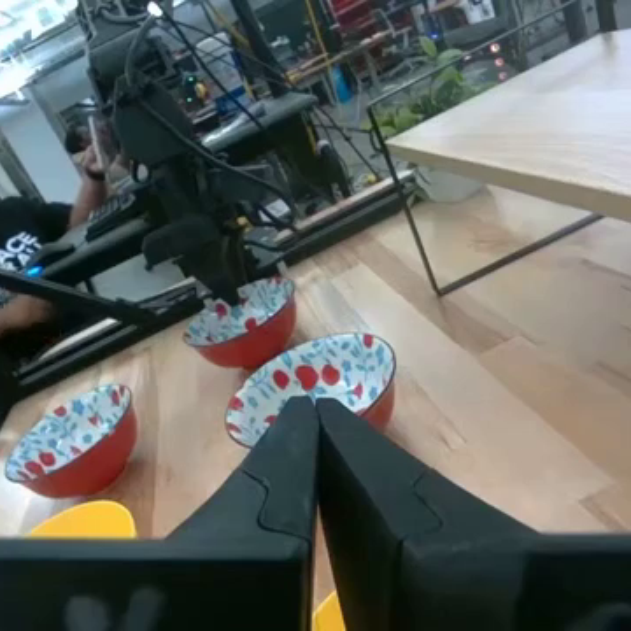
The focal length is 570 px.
[request] Not the length, the width: how wide is the bowl at [67, 465]?
(A) 1.1 cm
(B) 2.4 cm
(C) 5.1 cm
(D) 10.8 cm
[reply] D
